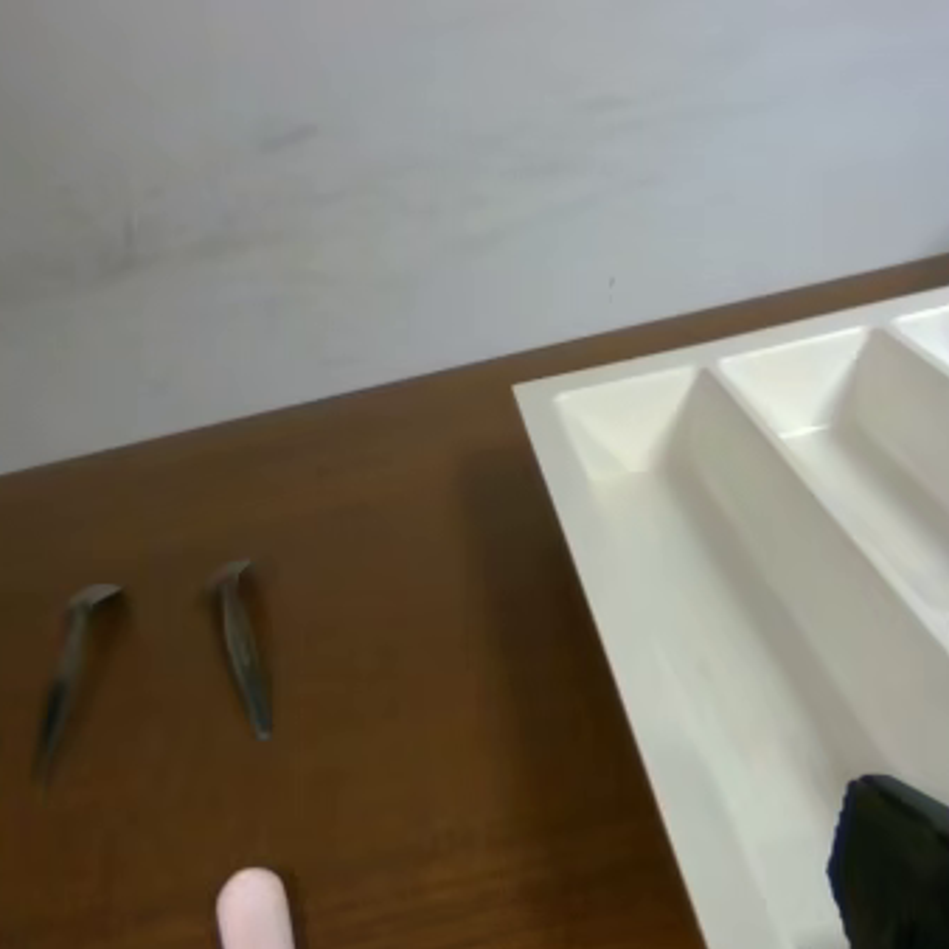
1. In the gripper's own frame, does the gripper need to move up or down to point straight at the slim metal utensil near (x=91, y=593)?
Down.
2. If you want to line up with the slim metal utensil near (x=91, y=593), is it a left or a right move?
Left.
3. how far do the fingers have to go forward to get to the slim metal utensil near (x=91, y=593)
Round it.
13 inches.
